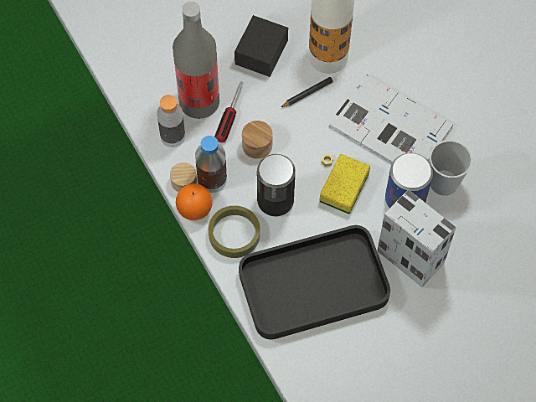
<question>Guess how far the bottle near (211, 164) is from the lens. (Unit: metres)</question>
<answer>2.20</answer>
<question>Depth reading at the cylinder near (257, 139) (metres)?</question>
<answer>2.29</answer>
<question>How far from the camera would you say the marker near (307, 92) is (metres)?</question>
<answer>2.37</answer>
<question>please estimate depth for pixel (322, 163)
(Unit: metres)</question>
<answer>2.32</answer>
